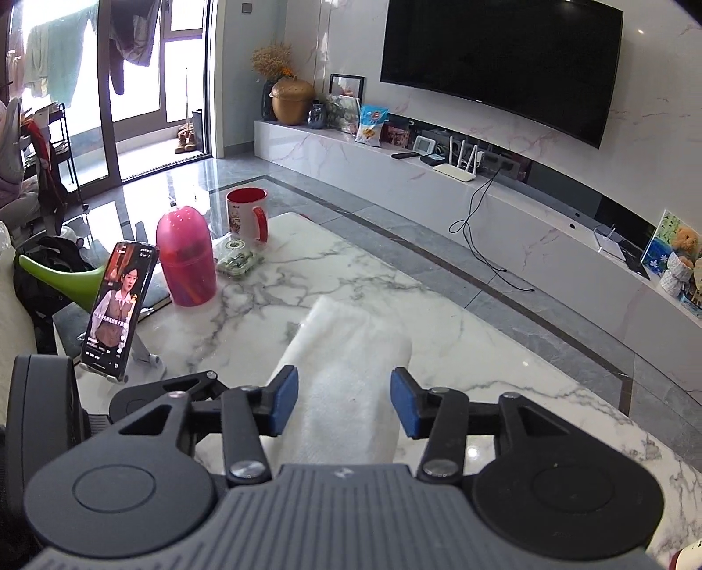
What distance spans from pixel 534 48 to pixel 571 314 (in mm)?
1230

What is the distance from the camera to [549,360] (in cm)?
102.6

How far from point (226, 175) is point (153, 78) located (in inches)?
68.73

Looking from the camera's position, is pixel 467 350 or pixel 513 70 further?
pixel 513 70

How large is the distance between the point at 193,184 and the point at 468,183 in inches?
68.05

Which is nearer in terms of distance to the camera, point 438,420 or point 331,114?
point 438,420

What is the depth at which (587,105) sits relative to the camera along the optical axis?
935mm

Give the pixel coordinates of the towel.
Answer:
(347, 386)

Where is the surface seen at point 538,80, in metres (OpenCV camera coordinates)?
(0.854, -0.959, 1.035)

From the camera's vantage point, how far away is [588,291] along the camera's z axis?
1156 millimetres

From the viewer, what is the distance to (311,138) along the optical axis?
1.956 metres

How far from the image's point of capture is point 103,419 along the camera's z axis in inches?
5.64

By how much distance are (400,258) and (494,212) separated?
0.489m

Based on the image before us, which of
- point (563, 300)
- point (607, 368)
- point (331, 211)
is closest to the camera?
point (607, 368)

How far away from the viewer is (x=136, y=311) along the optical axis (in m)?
0.309

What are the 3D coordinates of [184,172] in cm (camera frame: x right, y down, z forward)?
(-124.8, -95.1, 219.0)

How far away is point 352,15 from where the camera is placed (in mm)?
1542

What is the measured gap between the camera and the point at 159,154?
2524 mm
